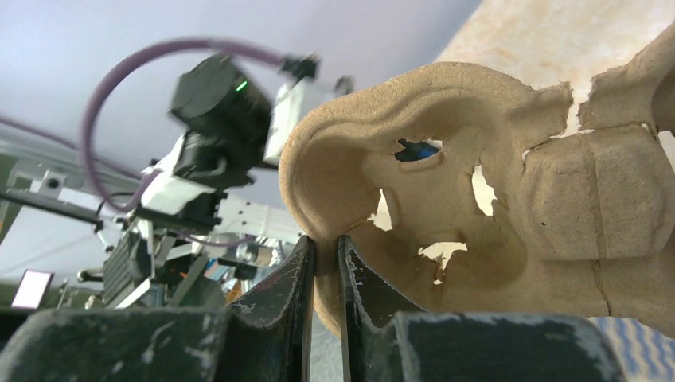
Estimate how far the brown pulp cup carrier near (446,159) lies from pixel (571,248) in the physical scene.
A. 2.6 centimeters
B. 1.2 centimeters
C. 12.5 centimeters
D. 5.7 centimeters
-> D. 5.7 centimeters
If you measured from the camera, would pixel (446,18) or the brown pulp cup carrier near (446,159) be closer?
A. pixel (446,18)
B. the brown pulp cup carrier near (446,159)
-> B. the brown pulp cup carrier near (446,159)
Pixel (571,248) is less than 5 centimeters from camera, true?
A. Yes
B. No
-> B. No
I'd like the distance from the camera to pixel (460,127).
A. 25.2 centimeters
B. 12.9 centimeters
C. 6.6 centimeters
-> B. 12.9 centimeters
